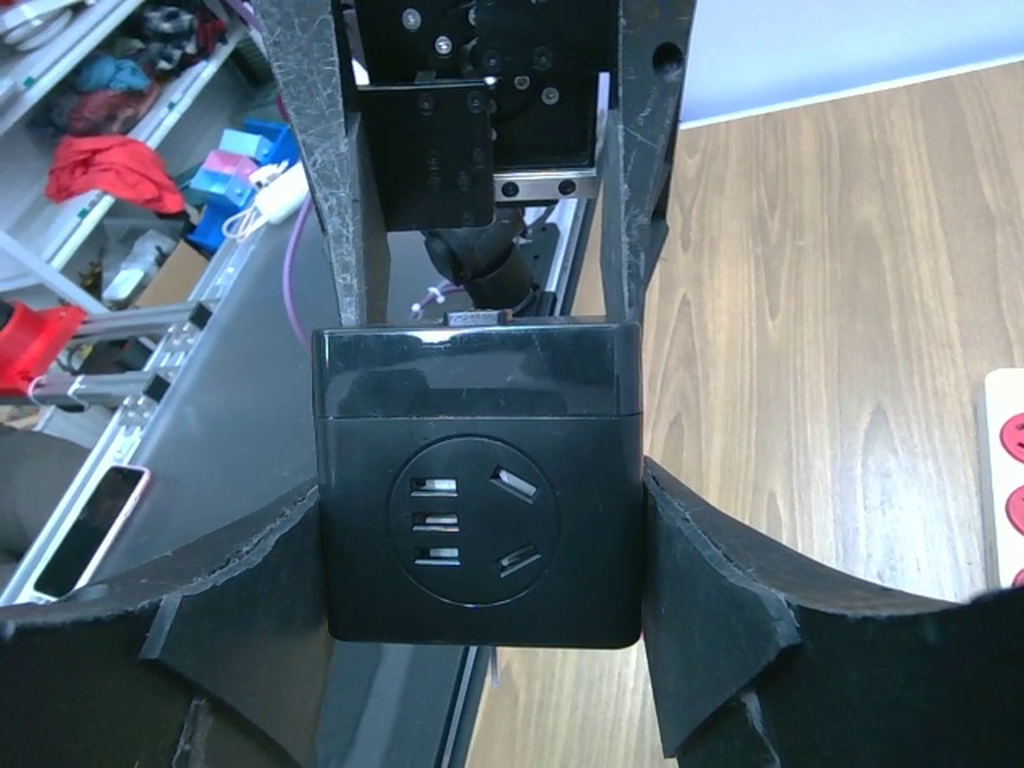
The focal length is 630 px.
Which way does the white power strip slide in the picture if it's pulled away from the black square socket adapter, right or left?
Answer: Right.
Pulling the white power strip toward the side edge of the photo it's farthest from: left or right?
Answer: Left.
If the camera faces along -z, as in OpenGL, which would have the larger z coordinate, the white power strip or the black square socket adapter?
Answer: The black square socket adapter.
